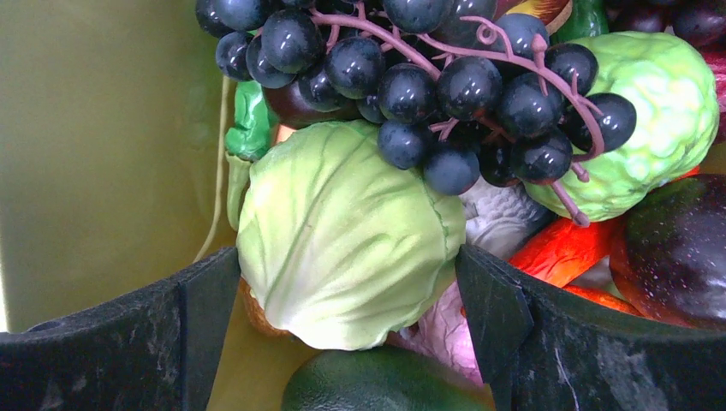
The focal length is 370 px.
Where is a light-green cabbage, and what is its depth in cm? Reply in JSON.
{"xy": [351, 231], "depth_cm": 12.4}
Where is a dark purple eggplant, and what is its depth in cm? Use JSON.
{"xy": [676, 248], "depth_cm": 13.1}
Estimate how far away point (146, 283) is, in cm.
15.5
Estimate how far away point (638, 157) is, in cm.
12.0
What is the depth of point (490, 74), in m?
0.101
